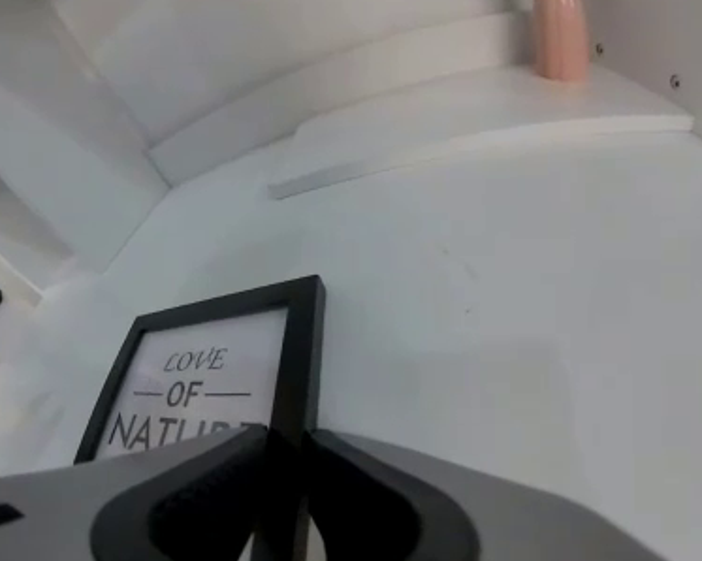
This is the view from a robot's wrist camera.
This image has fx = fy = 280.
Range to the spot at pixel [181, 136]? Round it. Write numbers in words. Thirty-nine centimetres.
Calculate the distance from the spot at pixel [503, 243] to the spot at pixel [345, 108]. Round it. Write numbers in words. Thirty centimetres.
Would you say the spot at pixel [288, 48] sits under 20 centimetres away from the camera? No.
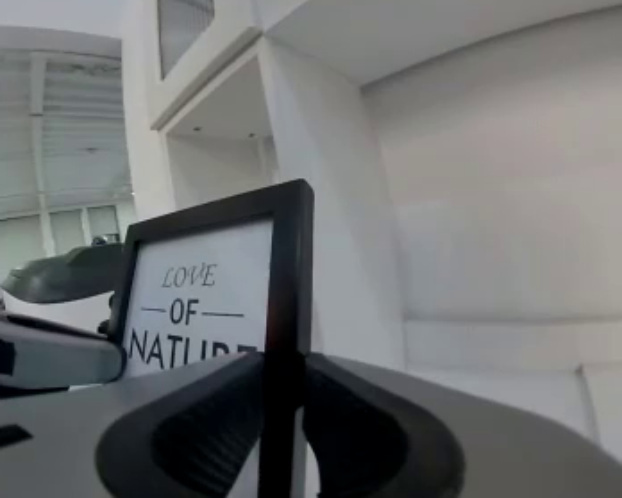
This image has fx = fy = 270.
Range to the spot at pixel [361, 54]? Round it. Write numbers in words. Thirty-two centimetres.
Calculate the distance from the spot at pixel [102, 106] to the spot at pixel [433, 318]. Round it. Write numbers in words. Three hundred twenty-five centimetres.
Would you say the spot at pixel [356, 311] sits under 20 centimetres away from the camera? No.
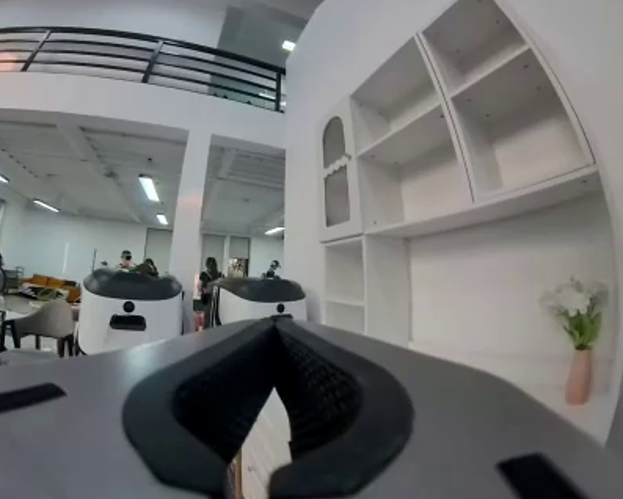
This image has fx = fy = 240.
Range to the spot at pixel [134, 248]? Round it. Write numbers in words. Five hundred nineteen centimetres.
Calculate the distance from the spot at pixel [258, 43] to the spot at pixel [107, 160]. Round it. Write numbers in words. Three hundred twenty-four centimetres.
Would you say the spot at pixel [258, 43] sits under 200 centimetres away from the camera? No.
